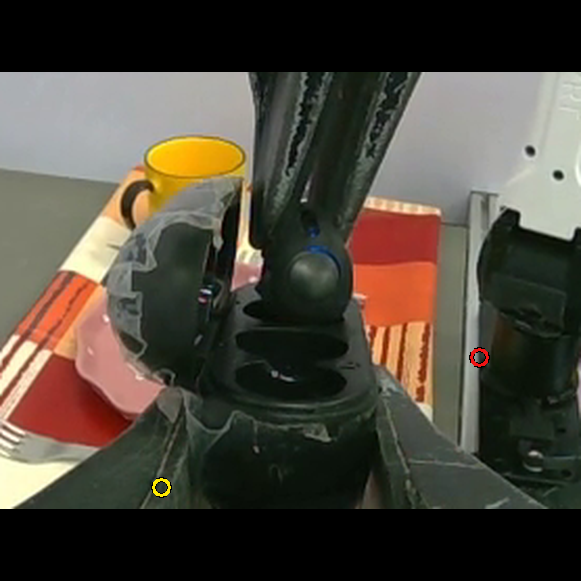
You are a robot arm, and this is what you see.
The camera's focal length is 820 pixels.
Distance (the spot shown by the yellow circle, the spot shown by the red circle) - 55 cm
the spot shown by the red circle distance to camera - 62 cm
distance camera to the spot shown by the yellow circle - 9 cm
